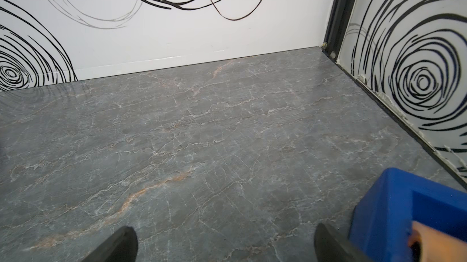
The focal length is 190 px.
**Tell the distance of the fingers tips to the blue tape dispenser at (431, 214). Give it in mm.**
About 134 mm.

